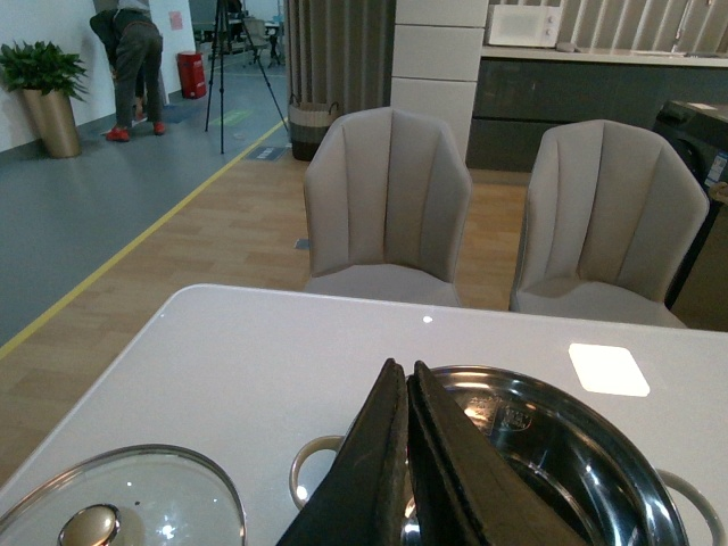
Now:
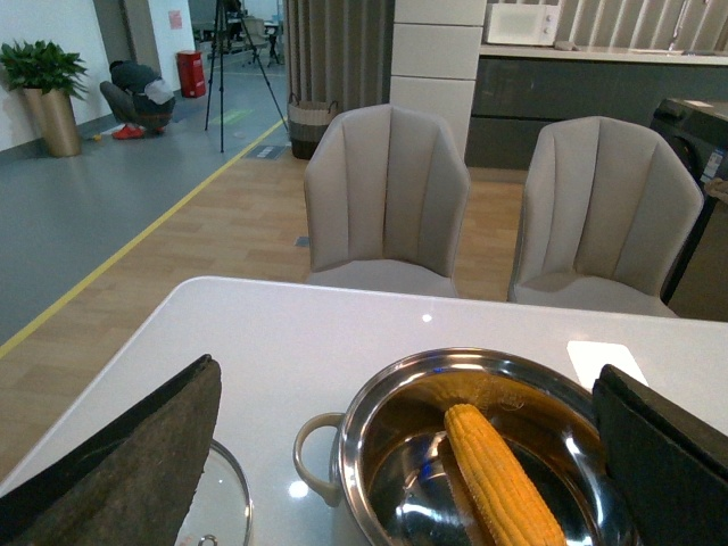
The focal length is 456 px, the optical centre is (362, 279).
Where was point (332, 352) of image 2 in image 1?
[331, 363]
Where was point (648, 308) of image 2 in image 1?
[653, 315]
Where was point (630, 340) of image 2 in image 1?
[637, 354]
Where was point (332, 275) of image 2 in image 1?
[332, 281]
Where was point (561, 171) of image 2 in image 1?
[564, 175]
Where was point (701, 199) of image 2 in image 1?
[706, 203]
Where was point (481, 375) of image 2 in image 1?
[486, 394]
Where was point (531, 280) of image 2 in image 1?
[534, 285]
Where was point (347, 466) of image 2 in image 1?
hidden
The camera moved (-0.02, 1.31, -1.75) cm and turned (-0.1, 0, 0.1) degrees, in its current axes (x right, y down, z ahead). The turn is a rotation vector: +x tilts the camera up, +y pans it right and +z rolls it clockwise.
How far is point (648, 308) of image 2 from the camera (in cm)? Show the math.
Match in image 1: (653, 315)
Lens distortion: small
Without the rotation = (653, 315) rotated by (0.1, 0, -0.1) degrees = (653, 314)
Parallax in y = 314 - 308 = 6 px, too small to triangulate
Estimated depth ≈ 129.8 cm
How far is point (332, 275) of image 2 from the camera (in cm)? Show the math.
Match in image 1: (332, 281)
Lens distortion: small
Without the rotation = (332, 281) rotated by (0.1, 0, -0.1) degrees = (332, 280)
Parallax in y = 280 - 275 = 5 px, too small to triangulate
Estimated depth ≈ 141.4 cm
